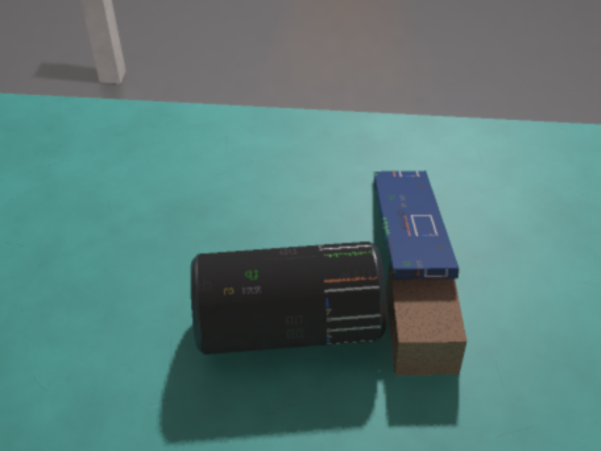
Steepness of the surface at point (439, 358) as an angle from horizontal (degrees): 90
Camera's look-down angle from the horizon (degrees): 46
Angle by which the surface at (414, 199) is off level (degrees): 17
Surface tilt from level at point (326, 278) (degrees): 22
